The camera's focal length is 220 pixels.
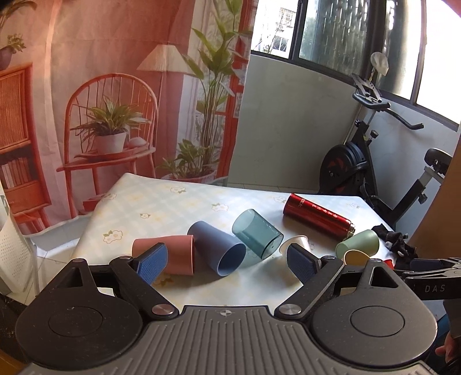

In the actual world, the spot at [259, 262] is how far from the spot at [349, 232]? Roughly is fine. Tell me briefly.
Best guess: 25 cm.
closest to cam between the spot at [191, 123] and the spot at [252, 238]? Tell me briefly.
Going with the spot at [252, 238].
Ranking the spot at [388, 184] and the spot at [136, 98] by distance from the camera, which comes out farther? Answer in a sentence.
I'd go with the spot at [388, 184].
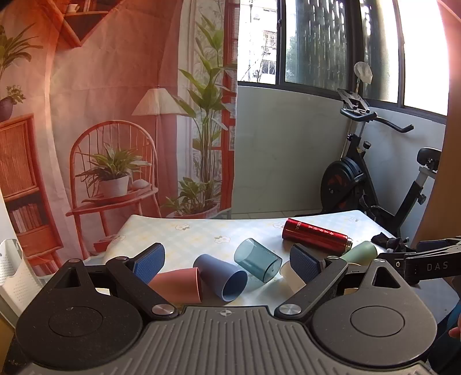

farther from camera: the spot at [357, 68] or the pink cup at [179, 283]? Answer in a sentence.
It would be the spot at [357, 68].
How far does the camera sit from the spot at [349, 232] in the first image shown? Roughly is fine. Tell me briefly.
Estimated at 48 cm.
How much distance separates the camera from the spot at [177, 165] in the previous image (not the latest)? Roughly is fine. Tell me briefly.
About 109 cm from the camera.
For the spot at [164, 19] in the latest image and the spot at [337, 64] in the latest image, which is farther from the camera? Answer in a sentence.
The spot at [337, 64] in the latest image is more distant.
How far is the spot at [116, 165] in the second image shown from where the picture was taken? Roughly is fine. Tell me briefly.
About 85 cm from the camera.
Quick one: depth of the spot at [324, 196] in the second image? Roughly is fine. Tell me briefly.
Maybe 158 cm.
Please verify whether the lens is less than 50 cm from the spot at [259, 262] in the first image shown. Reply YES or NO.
YES
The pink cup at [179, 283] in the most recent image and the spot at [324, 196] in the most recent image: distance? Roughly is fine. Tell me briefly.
Approximately 150 cm.
